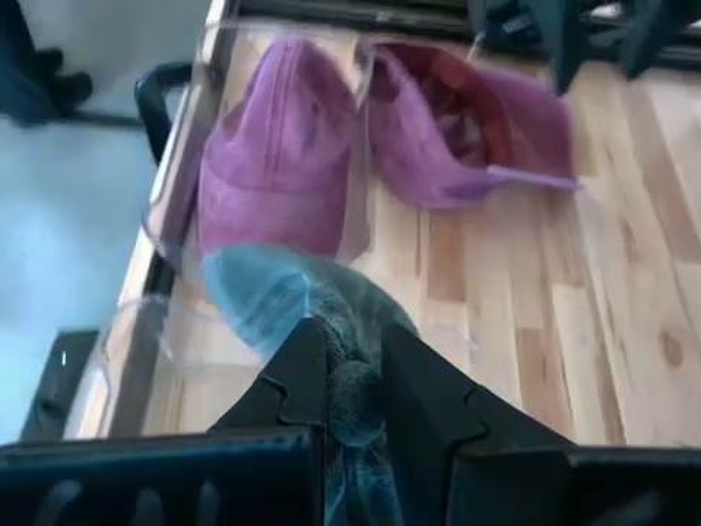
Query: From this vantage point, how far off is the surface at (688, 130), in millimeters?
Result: 621
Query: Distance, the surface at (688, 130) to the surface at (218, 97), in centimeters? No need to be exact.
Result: 59
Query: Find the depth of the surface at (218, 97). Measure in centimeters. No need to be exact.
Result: 55
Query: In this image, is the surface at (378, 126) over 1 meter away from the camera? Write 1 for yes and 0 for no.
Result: 0
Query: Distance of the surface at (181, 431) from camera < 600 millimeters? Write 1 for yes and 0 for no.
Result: 1
